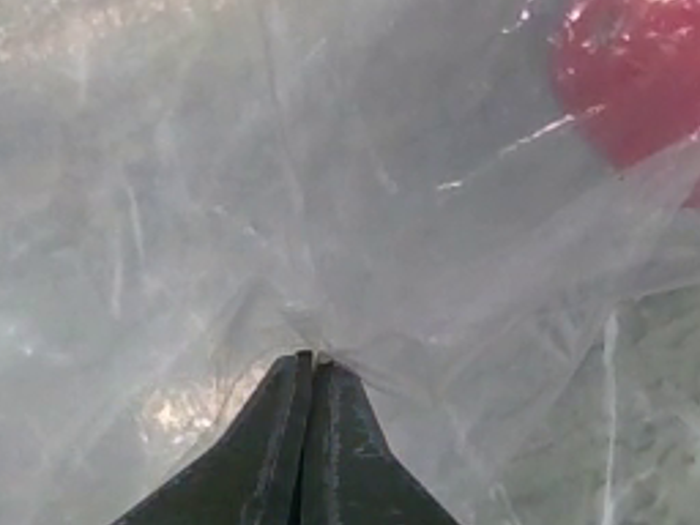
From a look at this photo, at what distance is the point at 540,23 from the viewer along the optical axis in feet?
0.88

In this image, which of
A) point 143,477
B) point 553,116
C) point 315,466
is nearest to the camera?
point 315,466

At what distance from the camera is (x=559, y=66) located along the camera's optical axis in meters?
0.27

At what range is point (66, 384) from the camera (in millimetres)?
289

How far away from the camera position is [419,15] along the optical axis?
268 mm

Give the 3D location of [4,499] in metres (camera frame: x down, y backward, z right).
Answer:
(0.065, -0.297, -0.096)

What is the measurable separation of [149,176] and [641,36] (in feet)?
0.43

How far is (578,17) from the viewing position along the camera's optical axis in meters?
0.27

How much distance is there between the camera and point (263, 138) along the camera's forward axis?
0.901 feet

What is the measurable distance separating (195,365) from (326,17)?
3.84 inches

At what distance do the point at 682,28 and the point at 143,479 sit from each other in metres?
0.19

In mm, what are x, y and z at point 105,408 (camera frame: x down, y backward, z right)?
(40, -291, -66)

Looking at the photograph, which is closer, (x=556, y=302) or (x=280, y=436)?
(x=280, y=436)

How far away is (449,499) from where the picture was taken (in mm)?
297

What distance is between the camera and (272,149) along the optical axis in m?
0.28

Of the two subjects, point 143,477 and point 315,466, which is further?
point 143,477

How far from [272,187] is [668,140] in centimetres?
10.3

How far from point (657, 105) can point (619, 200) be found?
2.6 centimetres

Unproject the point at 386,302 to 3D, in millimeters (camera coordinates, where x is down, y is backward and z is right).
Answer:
(10, -284, 10)

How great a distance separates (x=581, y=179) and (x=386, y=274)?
56 mm

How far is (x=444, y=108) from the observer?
273mm

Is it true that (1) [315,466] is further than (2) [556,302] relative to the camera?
No

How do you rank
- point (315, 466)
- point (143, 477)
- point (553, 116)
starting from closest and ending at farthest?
point (315, 466), point (553, 116), point (143, 477)
